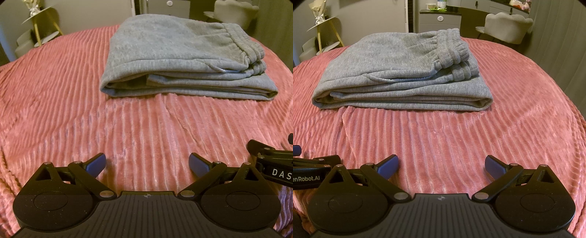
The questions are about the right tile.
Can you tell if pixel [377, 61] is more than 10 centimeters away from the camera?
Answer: yes
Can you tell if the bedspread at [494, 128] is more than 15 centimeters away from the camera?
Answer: yes
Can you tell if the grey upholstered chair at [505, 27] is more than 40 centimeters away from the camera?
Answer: yes
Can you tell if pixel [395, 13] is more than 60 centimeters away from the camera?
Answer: yes
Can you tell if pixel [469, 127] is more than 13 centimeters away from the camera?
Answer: yes
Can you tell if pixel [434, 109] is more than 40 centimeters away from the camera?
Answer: no
